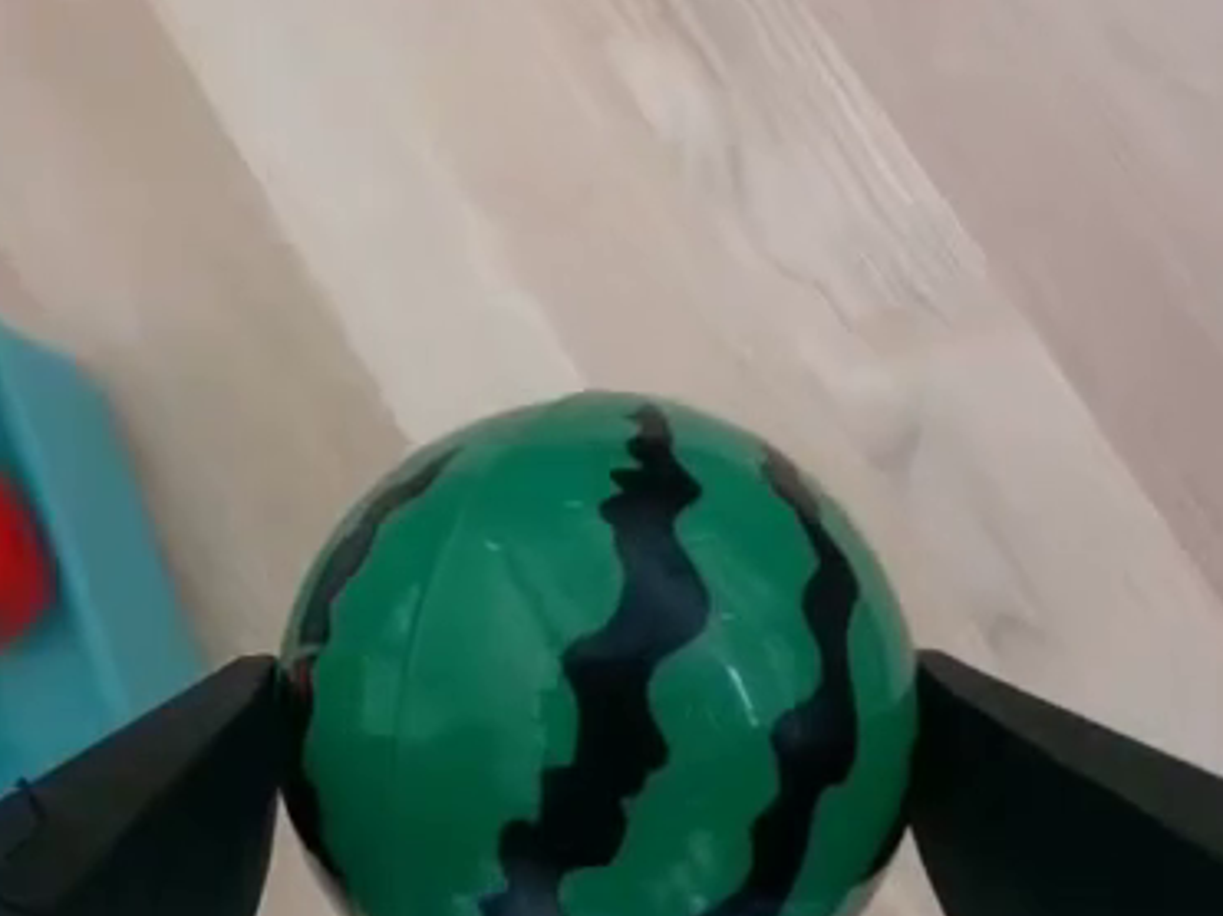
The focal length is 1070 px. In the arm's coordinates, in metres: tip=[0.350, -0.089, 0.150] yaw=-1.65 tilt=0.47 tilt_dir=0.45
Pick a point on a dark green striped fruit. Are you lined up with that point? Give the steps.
Dark green striped fruit: at (598, 644)
Where the gripper would land: (585, 695)
Error right in the image: about 0.005 m
Error up in the image: about 0.008 m
Image right, in the arm's axes = (cos(yaw), sin(yaw)) = (cos(-1.65), sin(-1.65)) = (-0.079, -0.997)
Image up, in the arm's axes = (-sin(yaw), cos(yaw)) = (0.997, -0.079)
Move = error right * image right + error up * image up = 0.005 * (-0.079, -0.997) + 0.008 * (0.997, -0.079) = (0.008, -0.006) m
New position = tip + move = (0.350, -0.089) + (0.008, -0.006) = (0.358, -0.095) m
Distance to move = sqrt(0.008^2 + (-0.006)^2) = 0.010 m
Lined up (within 0.02 m)? 0.010 < 0.02, so yes
